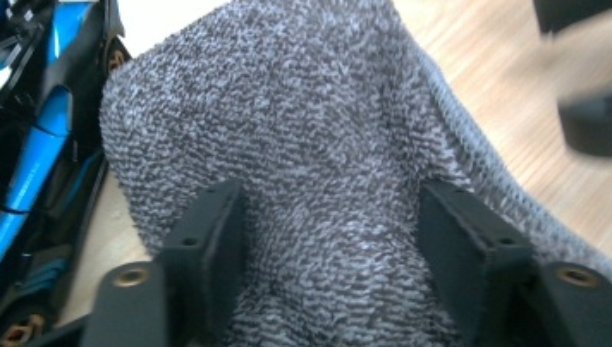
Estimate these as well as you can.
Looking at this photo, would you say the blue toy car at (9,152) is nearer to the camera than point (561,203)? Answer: yes
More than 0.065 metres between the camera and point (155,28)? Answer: yes
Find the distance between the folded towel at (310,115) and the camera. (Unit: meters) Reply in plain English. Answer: The camera is 0.09 metres from the folded towel at (310,115).
